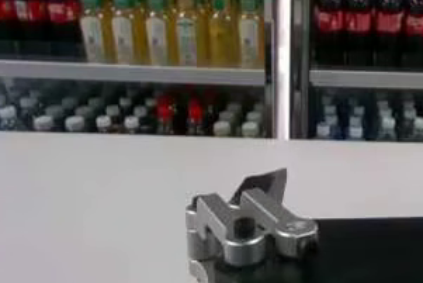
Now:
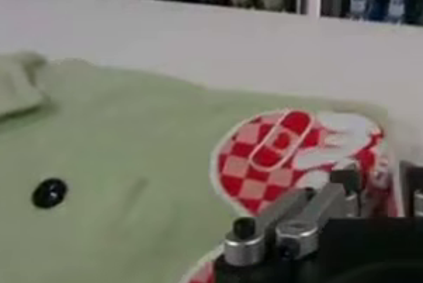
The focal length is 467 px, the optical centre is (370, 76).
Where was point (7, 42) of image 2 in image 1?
[85, 172]
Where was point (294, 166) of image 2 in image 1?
hidden
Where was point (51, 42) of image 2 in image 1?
[115, 169]
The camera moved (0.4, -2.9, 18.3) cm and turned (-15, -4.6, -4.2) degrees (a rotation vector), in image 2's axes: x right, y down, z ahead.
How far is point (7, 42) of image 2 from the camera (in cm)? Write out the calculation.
In image 1: (85, 172)
Lens distortion: too large to triangulate
Estimated depth ≈ 34.8 cm
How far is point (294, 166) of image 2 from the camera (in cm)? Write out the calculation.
In image 1: hidden, so can't triangulate
Estimated depth ≈ 23.7 cm
